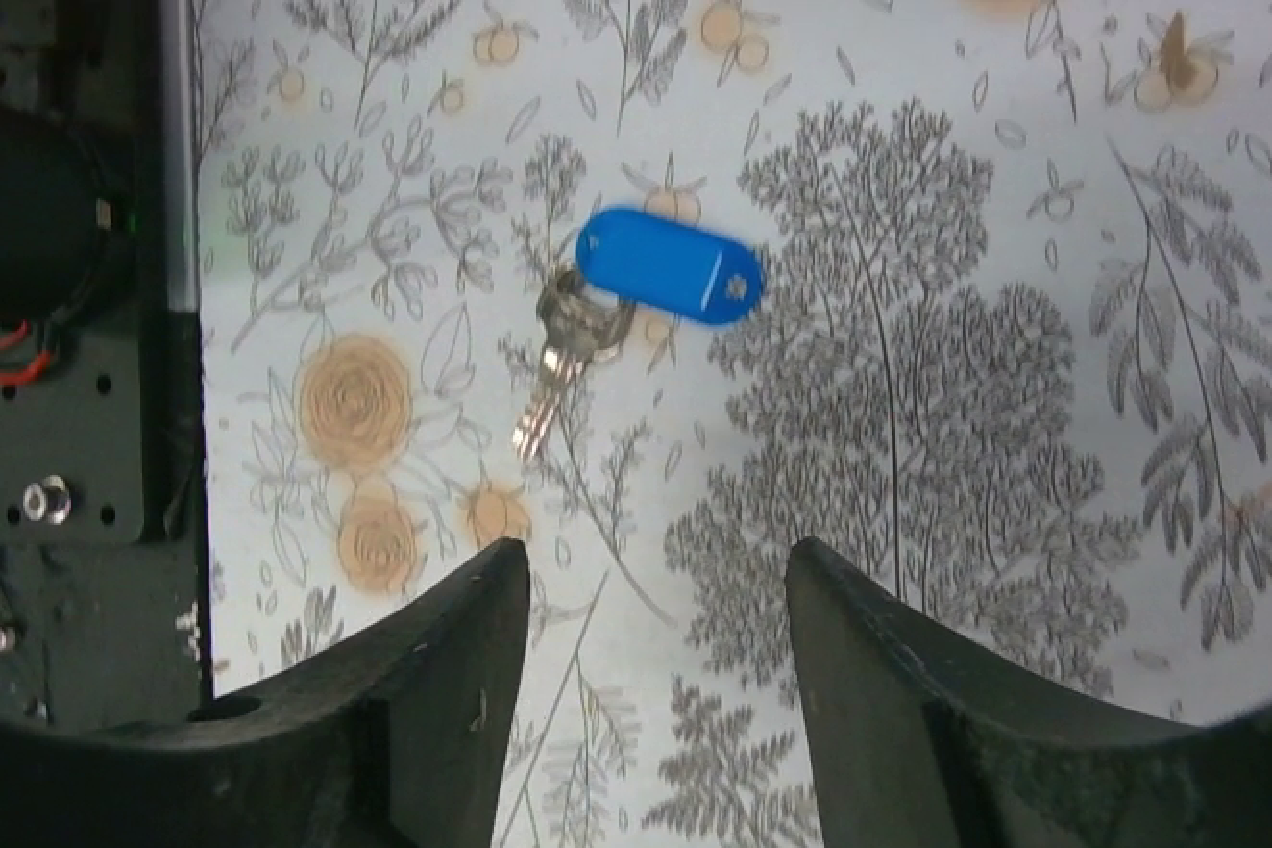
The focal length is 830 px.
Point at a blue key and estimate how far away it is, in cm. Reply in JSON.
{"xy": [673, 268], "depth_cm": 20.5}
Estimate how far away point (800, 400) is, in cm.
20.3
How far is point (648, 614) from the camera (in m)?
0.215
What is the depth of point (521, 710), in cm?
22.5
